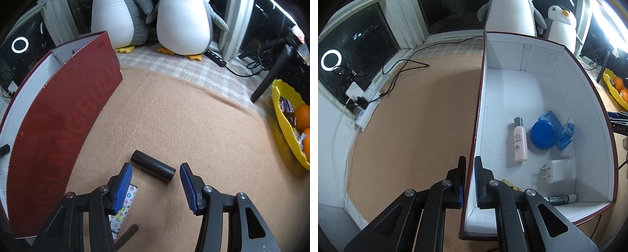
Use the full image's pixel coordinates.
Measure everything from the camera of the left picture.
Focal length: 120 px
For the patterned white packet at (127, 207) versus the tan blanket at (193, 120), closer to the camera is the patterned white packet.
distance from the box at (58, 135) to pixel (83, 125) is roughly five centimetres
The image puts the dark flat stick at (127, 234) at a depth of eleven centimetres.
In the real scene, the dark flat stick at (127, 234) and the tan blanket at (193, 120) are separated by eighteen centimetres, point to point.
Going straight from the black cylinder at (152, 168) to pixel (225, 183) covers ten centimetres.
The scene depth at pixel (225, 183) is thirteen centimetres.
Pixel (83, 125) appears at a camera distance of fifteen centimetres.
